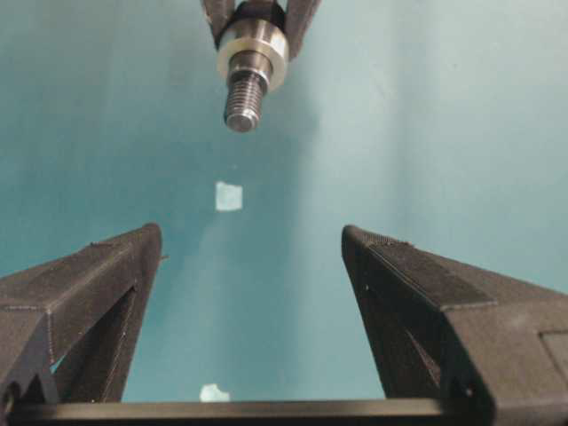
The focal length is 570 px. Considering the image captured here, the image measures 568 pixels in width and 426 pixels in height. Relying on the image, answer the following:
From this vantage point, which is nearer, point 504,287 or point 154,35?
point 504,287

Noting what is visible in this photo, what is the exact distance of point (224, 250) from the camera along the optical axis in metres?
0.236

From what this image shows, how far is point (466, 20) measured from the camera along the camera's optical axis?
0.945 ft

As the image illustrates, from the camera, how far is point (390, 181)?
25.8 cm

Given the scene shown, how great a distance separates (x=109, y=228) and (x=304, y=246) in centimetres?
8.2

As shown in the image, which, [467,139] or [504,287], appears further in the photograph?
[467,139]

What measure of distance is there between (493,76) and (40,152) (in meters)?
0.217

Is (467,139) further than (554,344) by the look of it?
Yes

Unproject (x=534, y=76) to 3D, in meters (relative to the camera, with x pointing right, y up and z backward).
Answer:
(0.132, 0.067, -0.283)

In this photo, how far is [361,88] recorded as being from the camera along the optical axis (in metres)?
0.271

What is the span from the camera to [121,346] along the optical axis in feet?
0.410

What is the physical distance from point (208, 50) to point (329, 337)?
0.472 feet

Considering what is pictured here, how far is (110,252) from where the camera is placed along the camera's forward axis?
118 millimetres

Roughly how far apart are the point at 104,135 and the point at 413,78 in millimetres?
148

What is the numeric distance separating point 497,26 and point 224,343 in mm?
210

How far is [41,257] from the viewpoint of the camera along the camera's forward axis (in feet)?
0.753

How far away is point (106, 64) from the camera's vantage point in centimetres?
25.9

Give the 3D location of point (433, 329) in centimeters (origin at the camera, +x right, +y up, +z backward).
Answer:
(2.4, -1.8, -8.6)

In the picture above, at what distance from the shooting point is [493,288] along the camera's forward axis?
89mm

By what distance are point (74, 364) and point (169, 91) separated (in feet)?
0.550

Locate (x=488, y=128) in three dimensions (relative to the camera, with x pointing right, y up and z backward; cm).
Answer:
(10.4, 3.9, -27.1)
